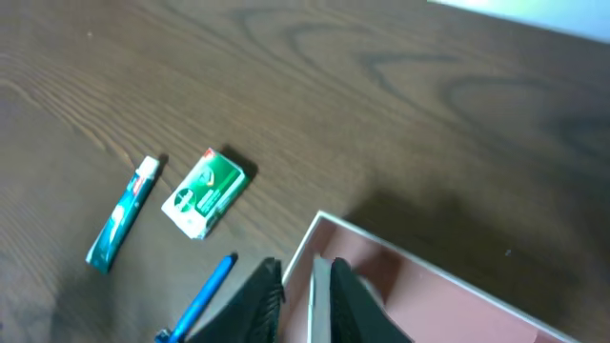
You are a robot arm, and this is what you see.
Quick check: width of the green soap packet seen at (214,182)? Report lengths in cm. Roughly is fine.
about 6 centimetres
